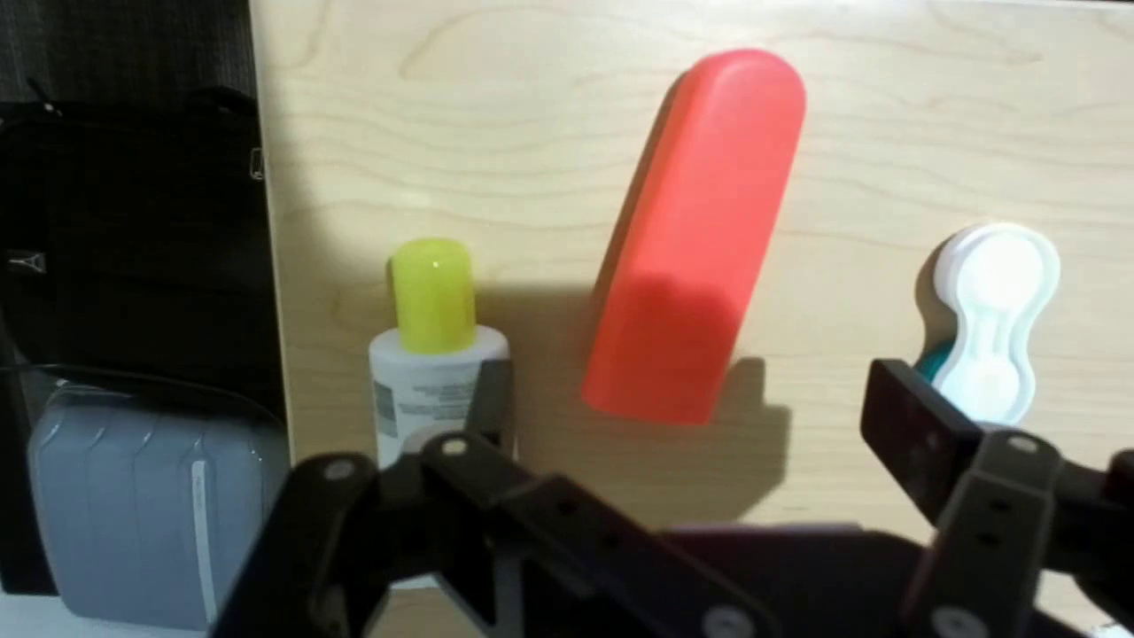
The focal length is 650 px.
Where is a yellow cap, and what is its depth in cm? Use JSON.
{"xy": [433, 291], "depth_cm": 18.0}
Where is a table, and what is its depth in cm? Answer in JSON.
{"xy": [885, 132], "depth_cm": 19.1}
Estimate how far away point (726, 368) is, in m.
0.194
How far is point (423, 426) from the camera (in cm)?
18.7
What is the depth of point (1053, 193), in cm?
19.6
